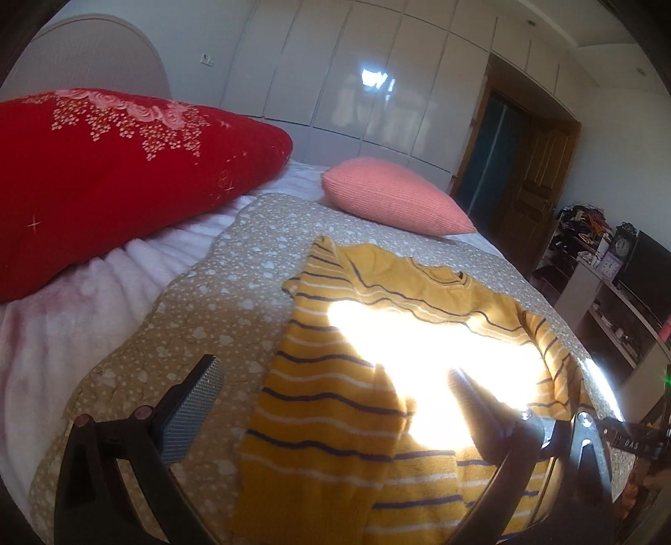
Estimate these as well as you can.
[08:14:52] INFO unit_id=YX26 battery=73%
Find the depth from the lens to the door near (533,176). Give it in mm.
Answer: Close to 2159 millimeters.
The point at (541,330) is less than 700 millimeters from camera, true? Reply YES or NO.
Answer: YES
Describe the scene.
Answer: This is a bedroom seen from just above a bed, with a gripper's dark jaws in the foreground. A mustard striped top lies on a patterned cover in bright sunlight, with a red pillow and a pink cushion nearby. Behind the bed are glossy pale wardrobe panels, an open wooden door and a cluttered desk area with a dark screen.
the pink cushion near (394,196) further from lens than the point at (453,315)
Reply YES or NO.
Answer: YES
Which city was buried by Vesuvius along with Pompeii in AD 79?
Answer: Herculaneum
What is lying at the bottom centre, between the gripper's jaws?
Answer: It is a striped long-sleeved top laid out on the bed.
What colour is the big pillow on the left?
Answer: Red, with a pale floral pattern
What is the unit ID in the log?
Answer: The unit ID in the log is YX26.
